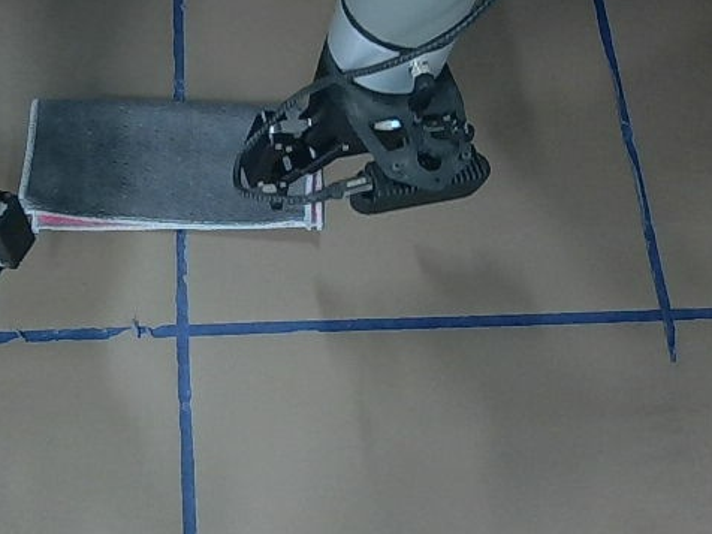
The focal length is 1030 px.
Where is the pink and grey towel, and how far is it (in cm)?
(90, 163), 88.3 cm
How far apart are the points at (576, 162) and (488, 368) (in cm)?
21.1
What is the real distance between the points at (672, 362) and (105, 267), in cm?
47.0
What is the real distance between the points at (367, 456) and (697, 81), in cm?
47.7
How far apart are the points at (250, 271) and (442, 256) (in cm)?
16.4
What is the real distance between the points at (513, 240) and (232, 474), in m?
0.310
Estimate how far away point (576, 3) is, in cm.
98.0
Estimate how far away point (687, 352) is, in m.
0.844
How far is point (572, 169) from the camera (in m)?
0.909
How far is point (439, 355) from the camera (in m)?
0.833
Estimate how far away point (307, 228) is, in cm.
86.9
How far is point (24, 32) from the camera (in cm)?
94.5
